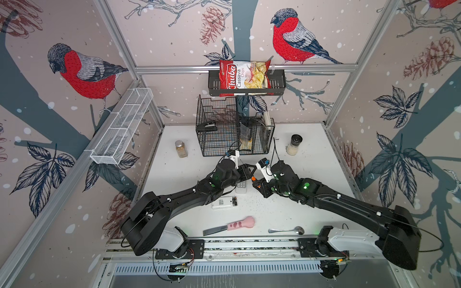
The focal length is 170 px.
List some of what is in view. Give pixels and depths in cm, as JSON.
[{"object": "metal spoon", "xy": [299, 230], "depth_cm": 80.7}, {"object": "brown spice jar", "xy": [182, 151], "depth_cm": 101.8}, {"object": "black stapler in basket", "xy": [211, 126], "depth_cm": 90.9}, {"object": "black lid shaker jar", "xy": [292, 149], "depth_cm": 102.9}, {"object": "pink handled knife", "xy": [247, 221], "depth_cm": 80.4}, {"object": "red cassava chips bag", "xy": [233, 75], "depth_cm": 87.9}]
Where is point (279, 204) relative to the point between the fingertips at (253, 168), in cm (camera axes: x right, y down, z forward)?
13.5, 19.0, 5.9
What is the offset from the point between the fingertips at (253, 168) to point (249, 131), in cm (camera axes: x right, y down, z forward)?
-0.7, -18.3, 17.0
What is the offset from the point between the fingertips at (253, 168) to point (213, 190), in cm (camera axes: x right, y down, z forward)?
-16.2, 4.6, -19.5
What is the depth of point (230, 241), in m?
0.78
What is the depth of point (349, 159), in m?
1.05
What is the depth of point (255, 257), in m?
0.73
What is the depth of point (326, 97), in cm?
110.8
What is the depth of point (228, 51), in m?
0.91
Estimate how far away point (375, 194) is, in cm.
85.7
